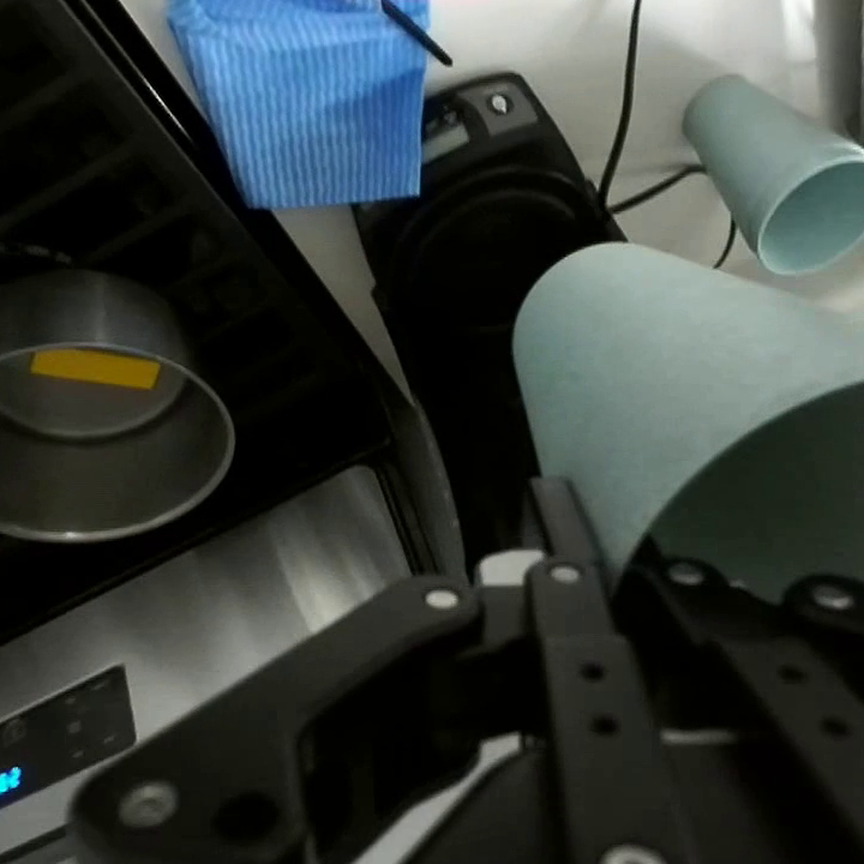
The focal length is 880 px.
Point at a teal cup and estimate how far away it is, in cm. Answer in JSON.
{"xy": [798, 178], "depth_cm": 54.1}
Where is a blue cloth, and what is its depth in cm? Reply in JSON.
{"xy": [307, 67], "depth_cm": 54.1}
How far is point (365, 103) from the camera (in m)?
0.57
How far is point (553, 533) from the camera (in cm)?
14.4
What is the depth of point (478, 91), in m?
0.58
